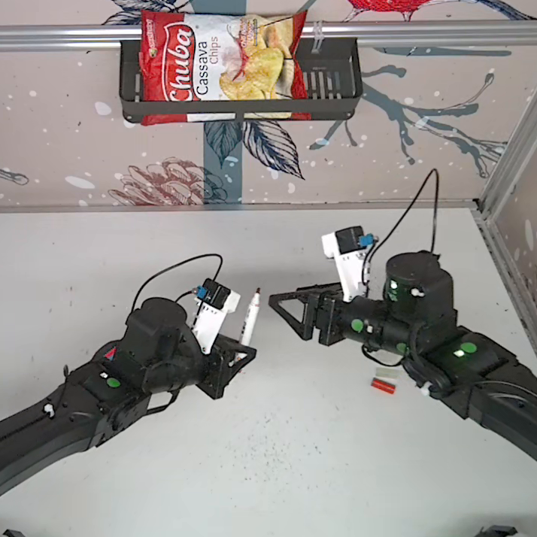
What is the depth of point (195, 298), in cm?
72.1
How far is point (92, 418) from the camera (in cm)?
57.3
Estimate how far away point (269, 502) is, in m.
0.83
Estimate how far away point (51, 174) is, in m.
1.22
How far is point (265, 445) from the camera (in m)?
0.89
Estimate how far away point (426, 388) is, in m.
0.58
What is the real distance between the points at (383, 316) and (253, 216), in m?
0.64
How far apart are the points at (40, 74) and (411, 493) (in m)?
0.96
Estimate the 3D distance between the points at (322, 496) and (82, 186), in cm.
79.8
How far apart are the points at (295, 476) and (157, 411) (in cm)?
29.5
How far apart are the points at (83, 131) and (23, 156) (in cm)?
14.9
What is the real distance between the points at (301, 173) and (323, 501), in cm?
68.4
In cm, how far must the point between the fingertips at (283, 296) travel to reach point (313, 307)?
9.6
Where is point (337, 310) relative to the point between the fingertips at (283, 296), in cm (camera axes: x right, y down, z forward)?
5.3, 1.0, -9.2
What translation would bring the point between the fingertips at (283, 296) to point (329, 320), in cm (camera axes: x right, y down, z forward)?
4.1, 2.0, -10.3
